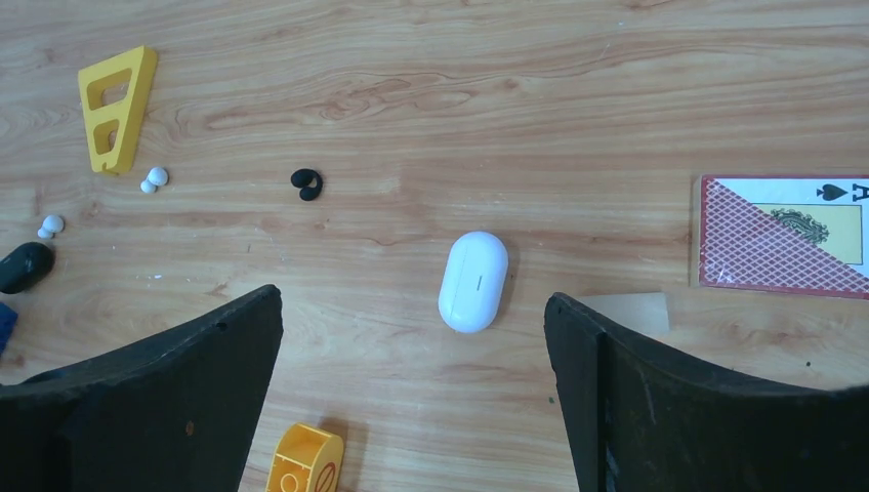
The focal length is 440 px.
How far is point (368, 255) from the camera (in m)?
0.336
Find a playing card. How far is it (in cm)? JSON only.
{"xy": [784, 236], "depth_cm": 23.4}
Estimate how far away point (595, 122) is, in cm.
29.6
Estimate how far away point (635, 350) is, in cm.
8.9
